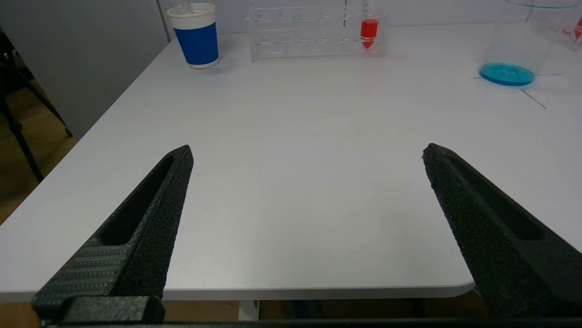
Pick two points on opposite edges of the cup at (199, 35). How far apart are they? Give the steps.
Actual span ≈ 6.6 cm
Endpoints: (177, 37), (216, 34)
Span in the image = √((216 - 177)² + (37 - 34)²) = 39 px
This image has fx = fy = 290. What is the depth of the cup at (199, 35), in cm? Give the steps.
Distance from the camera = focal length × actual span / span in the image = 290 × 6.6 / 39 = 49.1 cm
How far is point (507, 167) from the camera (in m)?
0.30
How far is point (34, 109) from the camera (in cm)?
199.9
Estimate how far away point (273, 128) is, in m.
0.37
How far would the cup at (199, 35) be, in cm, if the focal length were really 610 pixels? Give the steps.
Distance from the camera = focal length × actual span / span in the image = 610 × 6.6 / 39 = 103.2 cm
